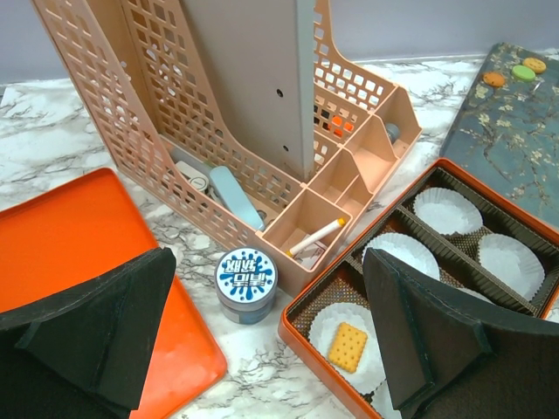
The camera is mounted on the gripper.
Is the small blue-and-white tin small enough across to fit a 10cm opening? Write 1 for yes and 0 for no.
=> 1
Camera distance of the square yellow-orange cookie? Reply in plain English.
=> The depth of the square yellow-orange cookie is 36.7cm.
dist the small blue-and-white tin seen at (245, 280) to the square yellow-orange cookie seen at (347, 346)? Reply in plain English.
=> The real-world distance between the small blue-and-white tin and the square yellow-orange cookie is approximately 13.4cm.
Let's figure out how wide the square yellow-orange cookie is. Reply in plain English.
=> The breadth of the square yellow-orange cookie is about 3.3cm.
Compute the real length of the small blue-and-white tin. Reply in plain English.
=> The estimated length of the small blue-and-white tin is 8.5cm.
